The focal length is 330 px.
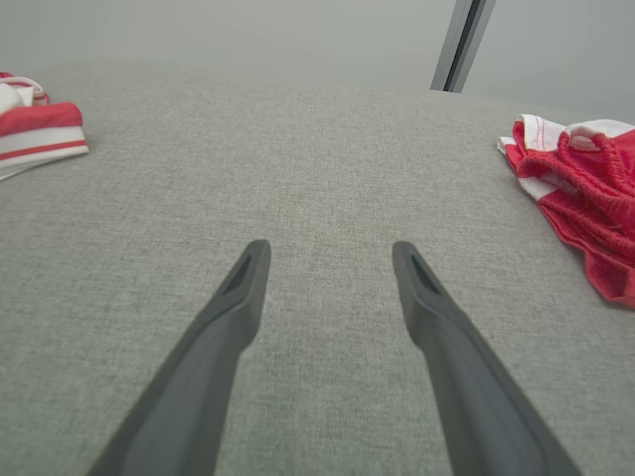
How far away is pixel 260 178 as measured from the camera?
0.20 metres

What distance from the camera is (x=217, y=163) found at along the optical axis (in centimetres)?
21.2

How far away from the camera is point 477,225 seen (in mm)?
185

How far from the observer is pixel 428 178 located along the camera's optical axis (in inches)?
8.38

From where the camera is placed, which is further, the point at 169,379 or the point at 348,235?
the point at 348,235

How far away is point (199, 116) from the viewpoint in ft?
0.84

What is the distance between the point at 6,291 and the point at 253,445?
128 millimetres

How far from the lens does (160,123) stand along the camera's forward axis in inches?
9.70

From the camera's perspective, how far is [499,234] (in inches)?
7.10

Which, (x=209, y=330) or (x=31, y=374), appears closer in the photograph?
(x=209, y=330)

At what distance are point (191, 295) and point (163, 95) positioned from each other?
0.22m

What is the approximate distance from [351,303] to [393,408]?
46 millimetres

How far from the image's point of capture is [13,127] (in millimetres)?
188

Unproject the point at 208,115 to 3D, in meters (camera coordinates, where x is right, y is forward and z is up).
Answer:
(-0.087, 0.260, 0.098)

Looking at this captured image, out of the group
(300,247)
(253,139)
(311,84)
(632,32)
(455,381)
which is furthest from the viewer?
(632,32)

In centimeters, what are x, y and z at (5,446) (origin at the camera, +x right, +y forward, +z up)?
(-10.6, 11.0, -7.1)

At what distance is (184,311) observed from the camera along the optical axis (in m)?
0.14

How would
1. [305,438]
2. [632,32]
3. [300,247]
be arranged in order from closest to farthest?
[305,438] < [300,247] < [632,32]

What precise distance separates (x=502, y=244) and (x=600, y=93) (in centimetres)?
72.8

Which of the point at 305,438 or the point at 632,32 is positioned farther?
the point at 632,32

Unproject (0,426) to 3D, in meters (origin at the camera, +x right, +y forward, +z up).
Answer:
(-0.110, 0.114, -0.066)

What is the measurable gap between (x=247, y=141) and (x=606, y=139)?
236mm

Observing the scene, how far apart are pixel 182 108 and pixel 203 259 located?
0.553ft
